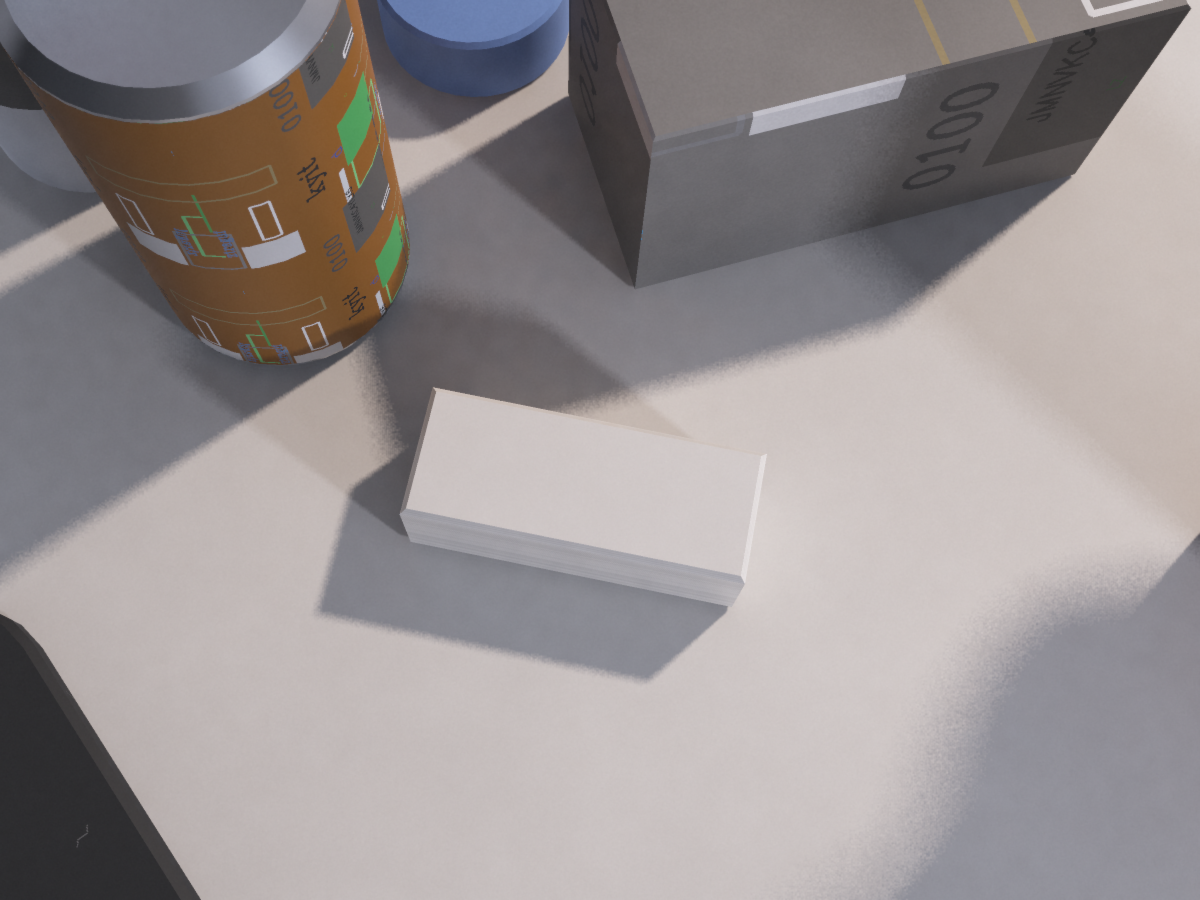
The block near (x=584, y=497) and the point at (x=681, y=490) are 2.3 cm apart.
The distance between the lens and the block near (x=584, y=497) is 31.1 cm.
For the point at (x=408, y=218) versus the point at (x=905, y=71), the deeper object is the point at (x=408, y=218).
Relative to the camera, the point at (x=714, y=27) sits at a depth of 29.9 cm.
